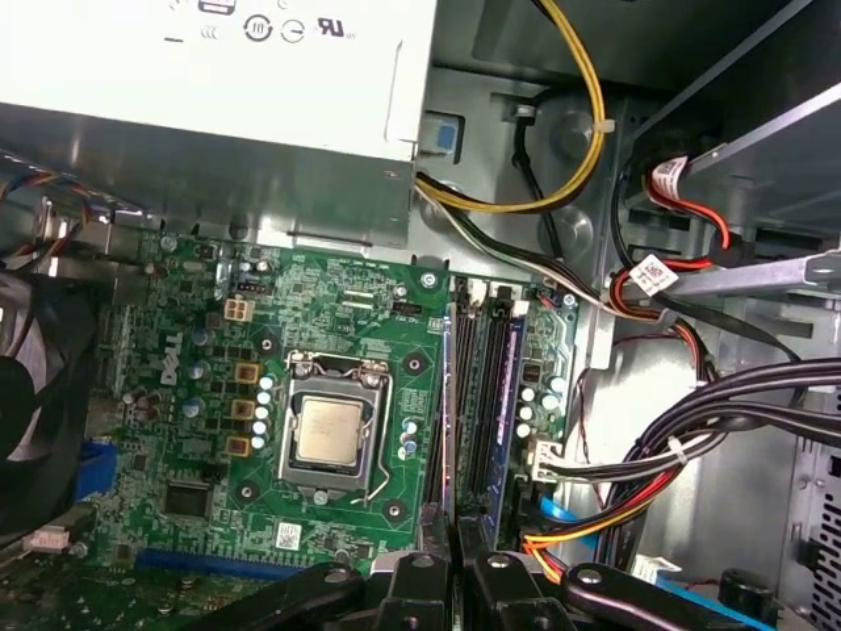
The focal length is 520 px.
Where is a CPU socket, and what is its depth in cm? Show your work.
Pixel: (339, 395)
Opposite edges: (327, 491), (341, 357)
Apparent span = √((341 - 327)² + (491 - 357)²) = 135 px
True span ≈ 6.7 cm
Distance = focal length × true span / apparent span = 520 × 6.7 / 135 = 25.8 cm
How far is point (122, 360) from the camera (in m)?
0.26
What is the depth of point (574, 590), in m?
0.10
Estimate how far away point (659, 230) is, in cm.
27.5
